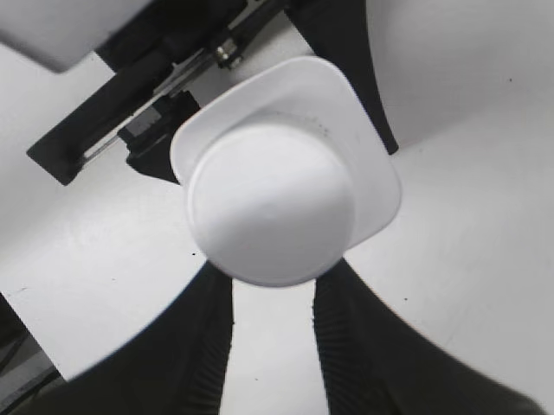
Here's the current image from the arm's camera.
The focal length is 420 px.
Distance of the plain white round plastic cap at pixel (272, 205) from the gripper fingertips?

Something like 35 millimetres.

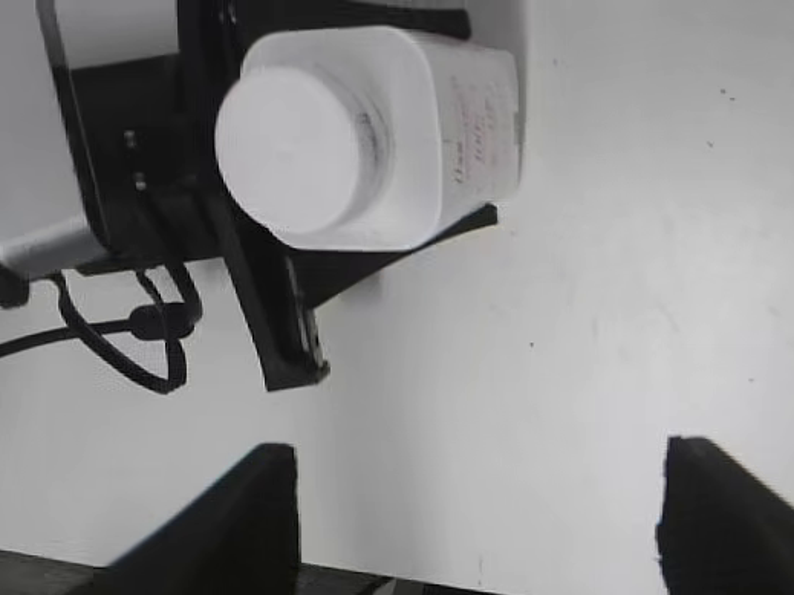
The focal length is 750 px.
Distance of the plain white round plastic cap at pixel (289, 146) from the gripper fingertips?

Something like 101 millimetres.

